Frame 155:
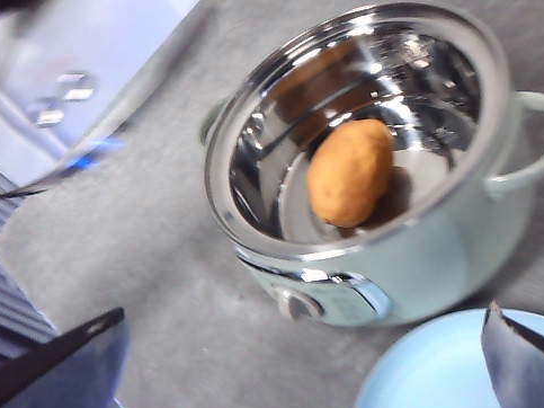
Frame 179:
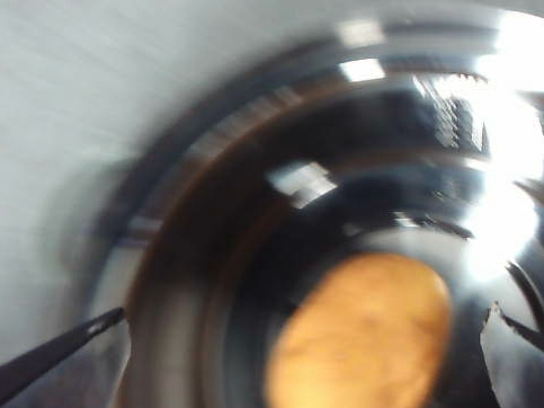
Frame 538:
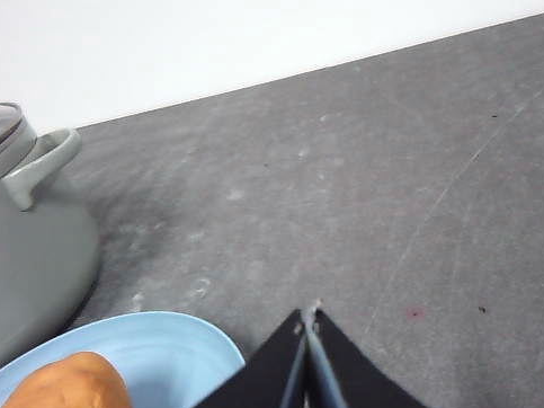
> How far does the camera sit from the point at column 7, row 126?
14.1 inches
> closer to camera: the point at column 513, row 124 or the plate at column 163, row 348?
the plate at column 163, row 348
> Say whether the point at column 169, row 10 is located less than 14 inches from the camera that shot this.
no
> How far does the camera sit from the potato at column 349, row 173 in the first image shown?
15.1 inches
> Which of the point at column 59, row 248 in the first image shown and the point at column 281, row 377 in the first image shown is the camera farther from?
the point at column 59, row 248 in the first image shown
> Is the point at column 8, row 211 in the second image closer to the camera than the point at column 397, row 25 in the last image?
yes
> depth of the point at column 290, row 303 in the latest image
12.9 inches
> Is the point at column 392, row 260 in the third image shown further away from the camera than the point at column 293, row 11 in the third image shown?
no
